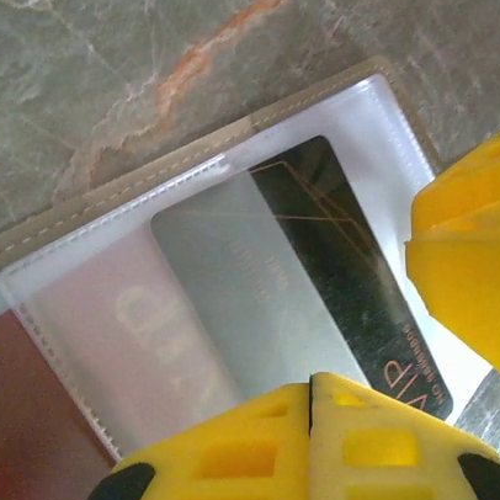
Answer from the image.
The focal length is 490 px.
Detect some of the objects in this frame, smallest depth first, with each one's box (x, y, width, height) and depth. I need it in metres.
1. clear plastic card holder: [0, 75, 490, 382]; 0.095 m
2. black plastic card: [151, 137, 302, 282]; 0.119 m

